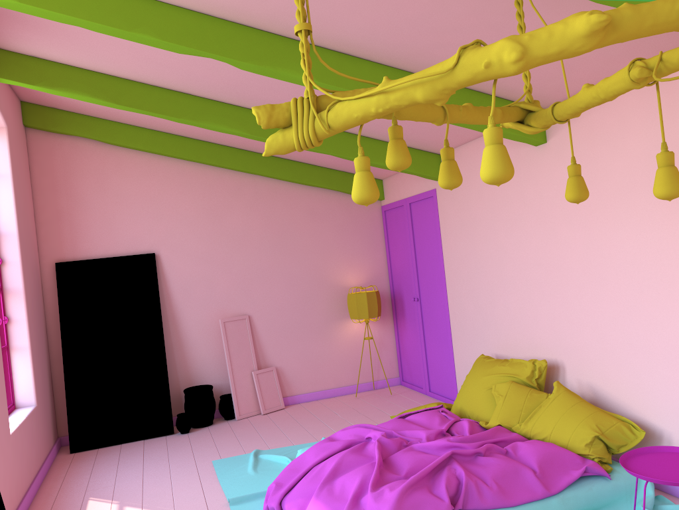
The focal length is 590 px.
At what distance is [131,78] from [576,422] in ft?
16.1

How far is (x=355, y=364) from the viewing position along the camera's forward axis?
8239mm

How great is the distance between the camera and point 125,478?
5631 millimetres

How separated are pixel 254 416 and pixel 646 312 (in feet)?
16.3

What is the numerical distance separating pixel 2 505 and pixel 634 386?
4057mm

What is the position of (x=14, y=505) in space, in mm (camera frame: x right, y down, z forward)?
(-2632, 1971, 4759)

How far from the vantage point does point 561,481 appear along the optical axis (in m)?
3.90

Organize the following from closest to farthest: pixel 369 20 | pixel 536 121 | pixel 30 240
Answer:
1. pixel 536 121
2. pixel 369 20
3. pixel 30 240

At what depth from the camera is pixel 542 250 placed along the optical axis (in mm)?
5141

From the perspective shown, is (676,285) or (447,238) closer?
(676,285)

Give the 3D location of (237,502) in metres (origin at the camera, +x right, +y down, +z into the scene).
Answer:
(-0.82, 1.92, 4.71)

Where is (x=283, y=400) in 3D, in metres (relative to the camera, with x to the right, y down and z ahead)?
(-0.75, 1.86, 7.89)

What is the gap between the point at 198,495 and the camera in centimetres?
500

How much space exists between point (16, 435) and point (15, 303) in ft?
5.00

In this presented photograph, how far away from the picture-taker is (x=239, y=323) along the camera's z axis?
7.68 metres

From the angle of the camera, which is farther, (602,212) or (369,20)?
(602,212)

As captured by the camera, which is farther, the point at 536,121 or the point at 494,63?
the point at 536,121

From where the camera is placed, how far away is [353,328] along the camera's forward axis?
825 cm

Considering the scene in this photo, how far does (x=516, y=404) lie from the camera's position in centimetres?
478

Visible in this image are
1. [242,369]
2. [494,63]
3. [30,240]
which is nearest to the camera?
[494,63]

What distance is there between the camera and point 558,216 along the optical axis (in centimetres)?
489

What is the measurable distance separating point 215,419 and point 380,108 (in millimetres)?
6398

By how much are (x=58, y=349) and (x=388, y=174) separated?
4.71 m
